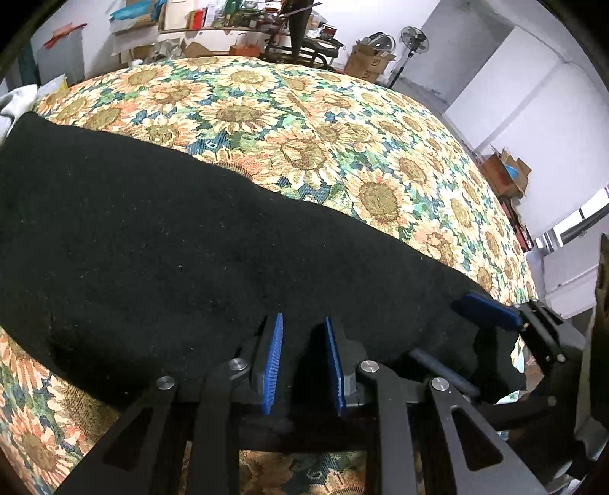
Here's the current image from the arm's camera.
Prompt: Farther one, the point at x=216, y=97 or the point at x=427, y=334?
Response: point at x=216, y=97

Prompt: I'm trying to figure out if the point at x=337, y=241 or the point at x=479, y=201 is closer to the camera. Which?
Response: point at x=337, y=241

Prompt: How far away does the point at x=172, y=210 sit from the point where this was shot in m? Leave out the unit.
Response: 0.090

Prompt: Where along the depth axis is the point at x=407, y=222, counting from the camera in m? Leave out the unit.
Response: 0.195

